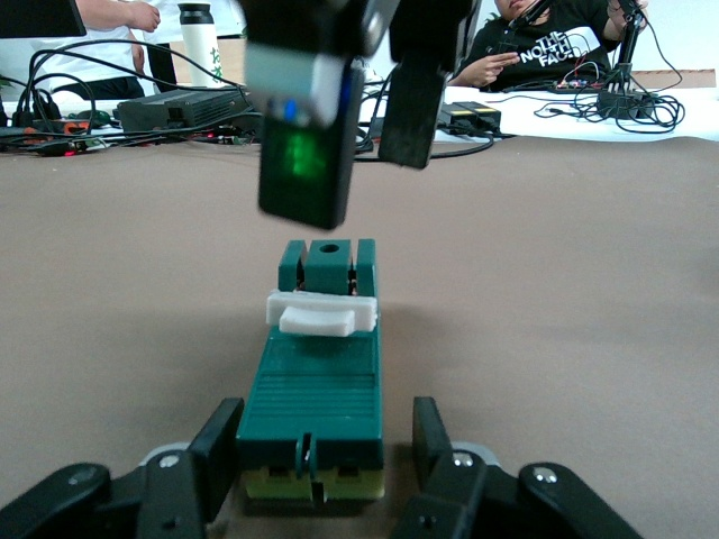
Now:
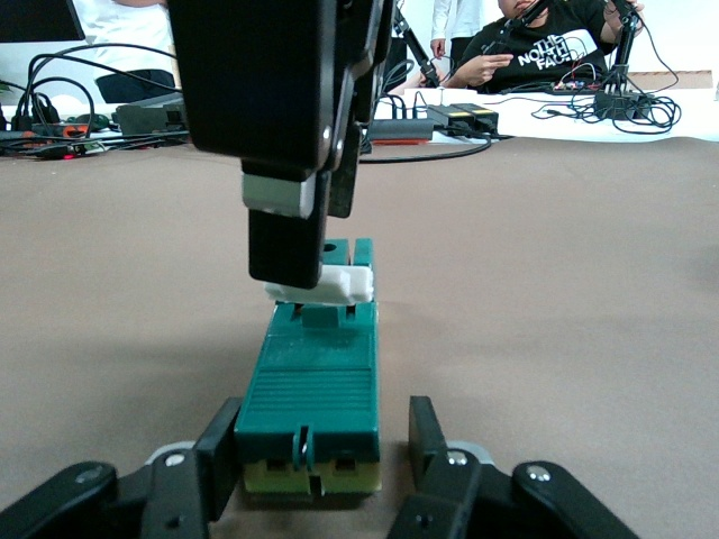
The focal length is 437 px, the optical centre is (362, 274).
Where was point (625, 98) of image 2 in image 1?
[628, 97]
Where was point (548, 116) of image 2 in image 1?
[551, 114]
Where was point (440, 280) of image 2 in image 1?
[443, 280]
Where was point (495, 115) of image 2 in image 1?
[498, 113]
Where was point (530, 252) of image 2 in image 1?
[533, 252]
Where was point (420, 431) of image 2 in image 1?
[425, 432]
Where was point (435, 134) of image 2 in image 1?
[437, 132]
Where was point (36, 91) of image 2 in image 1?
[37, 87]
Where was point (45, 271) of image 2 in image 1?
[45, 268]
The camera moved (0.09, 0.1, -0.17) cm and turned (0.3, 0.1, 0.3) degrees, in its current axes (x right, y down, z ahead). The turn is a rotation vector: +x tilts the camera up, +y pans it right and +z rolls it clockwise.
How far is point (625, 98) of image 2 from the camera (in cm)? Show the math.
Match in image 1: (628, 97)
Lens distortion: small
Corrected for the turn = (628, 97) rotated by (-0.3, -0.1, -0.3) degrees = (625, 98)
Parallax in x = 625 − 625 = 0 px, too small to triangulate
Depth ≈ 76.4 cm
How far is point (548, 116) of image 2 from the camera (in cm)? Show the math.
Match in image 1: (551, 114)
Lens distortion: small
Corrected for the turn = (551, 114) rotated by (-0.3, -0.1, -0.3) degrees = (549, 116)
Parallax in x = 549 − 548 = 1 px, too small to triangulate
Depth ≈ 78.8 cm
